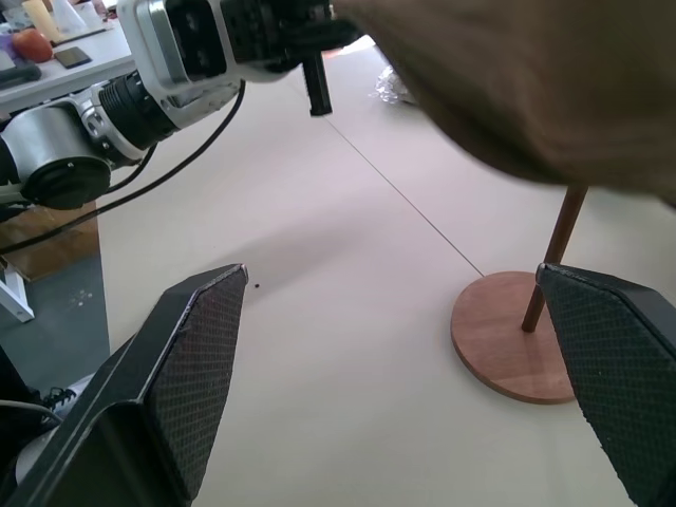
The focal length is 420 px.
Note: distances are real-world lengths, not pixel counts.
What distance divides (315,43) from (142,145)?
17.1 centimetres

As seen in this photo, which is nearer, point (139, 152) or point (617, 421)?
point (617, 421)

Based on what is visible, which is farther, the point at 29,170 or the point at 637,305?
the point at 29,170

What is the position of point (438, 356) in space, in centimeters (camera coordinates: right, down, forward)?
(10.2, 9.9, 40.0)

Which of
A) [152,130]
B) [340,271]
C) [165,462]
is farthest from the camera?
[340,271]

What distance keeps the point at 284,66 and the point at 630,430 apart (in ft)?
0.833

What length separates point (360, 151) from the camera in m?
0.658

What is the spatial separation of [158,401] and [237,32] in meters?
0.229

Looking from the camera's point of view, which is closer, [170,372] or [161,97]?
[170,372]

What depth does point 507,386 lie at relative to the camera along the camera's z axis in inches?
14.34

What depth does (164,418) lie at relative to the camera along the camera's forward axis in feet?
0.200

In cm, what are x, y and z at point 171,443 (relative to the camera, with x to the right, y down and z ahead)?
(-2.4, 2.9, 6.2)

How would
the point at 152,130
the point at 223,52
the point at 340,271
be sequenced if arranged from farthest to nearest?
1. the point at 340,271
2. the point at 152,130
3. the point at 223,52

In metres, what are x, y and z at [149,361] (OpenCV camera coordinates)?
(-0.027, 0.016, 0.062)

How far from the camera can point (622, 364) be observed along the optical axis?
2.83 inches

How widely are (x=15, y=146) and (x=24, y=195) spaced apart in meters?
0.038

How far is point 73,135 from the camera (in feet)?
1.054

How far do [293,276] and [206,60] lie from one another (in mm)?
284

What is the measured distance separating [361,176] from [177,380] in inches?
22.30

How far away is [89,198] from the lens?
348 mm

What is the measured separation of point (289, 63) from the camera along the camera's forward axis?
0.853 ft

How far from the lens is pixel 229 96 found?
326 mm

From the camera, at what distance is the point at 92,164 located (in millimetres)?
326
